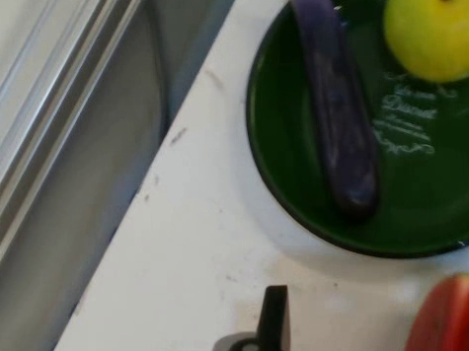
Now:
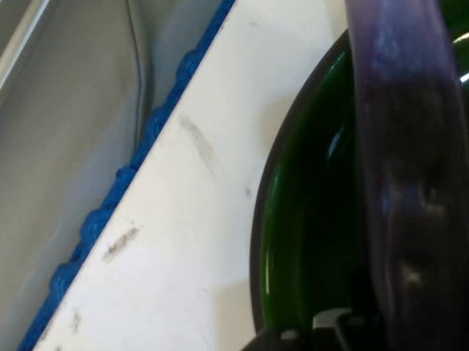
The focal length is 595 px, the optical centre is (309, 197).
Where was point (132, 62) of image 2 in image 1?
[156, 96]
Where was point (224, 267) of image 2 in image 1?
[232, 139]
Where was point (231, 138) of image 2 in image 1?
[231, 77]
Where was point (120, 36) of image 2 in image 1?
[149, 77]
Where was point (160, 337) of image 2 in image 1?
[202, 179]
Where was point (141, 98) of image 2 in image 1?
[162, 124]
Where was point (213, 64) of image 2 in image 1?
[220, 43]
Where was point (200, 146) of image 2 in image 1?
[216, 83]
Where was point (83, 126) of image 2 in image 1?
[124, 141]
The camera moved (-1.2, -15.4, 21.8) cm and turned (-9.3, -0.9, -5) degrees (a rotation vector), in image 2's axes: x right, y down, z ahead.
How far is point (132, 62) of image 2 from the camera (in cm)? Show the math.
Same point in image 1: (156, 96)
Lens distortion: small
Without the rotation = (156, 96) rotated by (9.3, 0.9, 5) degrees = (174, -20)
Parallax in y = -20 − 62 = -82 px
Pixels from centre = -20 − 197 = -217 px
Depth = (focal length × move down − pixels from centre × move ahead) / parallax = (595 × (-15.4) − (-217) × 21.8) / (-82) = (-9163 − (-4730.6)) / (-82) = -4432.4 / (-82) = 54.1 cm
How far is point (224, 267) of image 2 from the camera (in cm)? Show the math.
Same point in image 1: (232, 139)
Lens distortion: small
Without the rotation = (232, 139) rotated by (9.3, 0.9, 5) degrees = (249, 33)
Parallax in y = 33 − 267 = -234 px
Pixels from centre = 33 − 197 = -164 px
Depth = (focal length × move down − pixels from centre × move ahead) / parallax = (595 × (-15.4) − (-164) × 21.8) / (-234) = (-9163 − (-3575.2)) / (-234) = -5587.8 / (-234) = 23.9 cm
